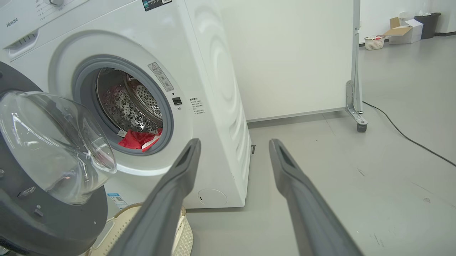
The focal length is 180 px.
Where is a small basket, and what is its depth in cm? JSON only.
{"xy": [374, 44], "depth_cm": 185.3}
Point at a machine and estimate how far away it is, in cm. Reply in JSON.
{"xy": [129, 56], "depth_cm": 40.4}
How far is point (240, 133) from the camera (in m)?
0.677
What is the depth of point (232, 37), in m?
0.853
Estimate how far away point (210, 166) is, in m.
0.523
